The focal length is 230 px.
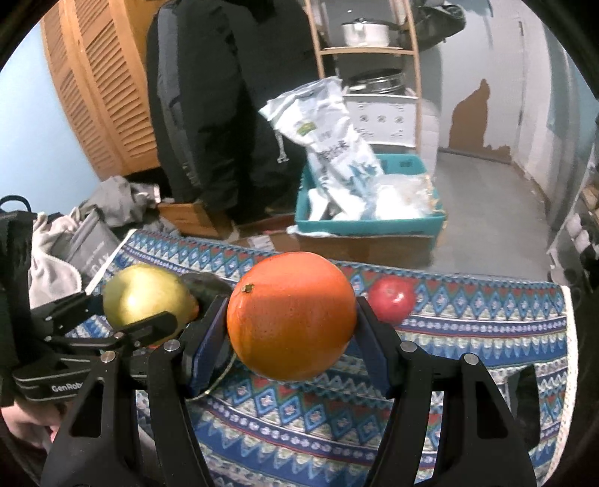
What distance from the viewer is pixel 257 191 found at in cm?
74.5

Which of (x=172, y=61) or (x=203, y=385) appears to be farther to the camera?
(x=172, y=61)

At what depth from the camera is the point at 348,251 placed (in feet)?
1.81

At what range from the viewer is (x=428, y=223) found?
444mm

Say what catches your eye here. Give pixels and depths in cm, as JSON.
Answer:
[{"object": "pear", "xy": [146, 296], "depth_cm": 14.1}, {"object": "patterned tablecloth", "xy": [468, 330], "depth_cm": 25.9}, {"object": "red apple", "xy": [393, 302], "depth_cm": 27.2}, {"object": "dark coat", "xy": [225, 94], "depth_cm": 46.3}]

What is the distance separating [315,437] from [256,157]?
0.67 m

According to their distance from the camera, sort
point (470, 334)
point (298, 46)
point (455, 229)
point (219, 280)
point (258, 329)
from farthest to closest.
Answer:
point (455, 229) > point (298, 46) > point (219, 280) > point (470, 334) > point (258, 329)

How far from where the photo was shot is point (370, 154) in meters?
0.58

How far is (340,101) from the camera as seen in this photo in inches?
19.69

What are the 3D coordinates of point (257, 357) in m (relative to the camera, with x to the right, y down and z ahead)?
(-0.013, 0.048, 0.087)

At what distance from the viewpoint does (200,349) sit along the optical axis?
0.07m

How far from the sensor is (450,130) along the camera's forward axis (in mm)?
1121

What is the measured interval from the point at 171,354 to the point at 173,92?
648 mm

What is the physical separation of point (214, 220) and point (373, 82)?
0.83 meters

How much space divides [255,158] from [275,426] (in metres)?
0.65

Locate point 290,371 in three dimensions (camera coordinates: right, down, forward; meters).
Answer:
(0.000, 0.054, 0.087)

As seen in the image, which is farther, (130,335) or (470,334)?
(470,334)

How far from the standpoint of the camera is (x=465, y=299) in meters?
0.28
